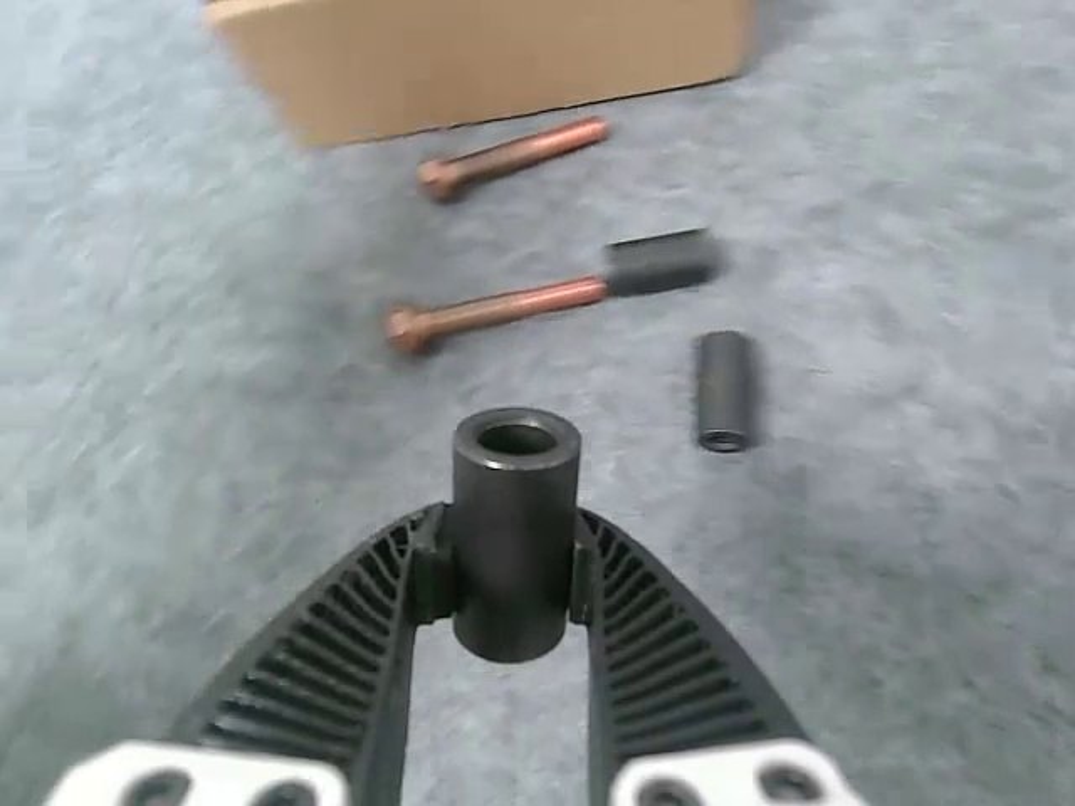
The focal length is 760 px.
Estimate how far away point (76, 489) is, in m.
0.269
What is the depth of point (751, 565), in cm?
22.0
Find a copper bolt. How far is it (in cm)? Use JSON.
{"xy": [442, 177], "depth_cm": 28.1}
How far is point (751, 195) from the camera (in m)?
0.273
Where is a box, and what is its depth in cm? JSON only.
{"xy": [353, 68], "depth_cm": 27.7}
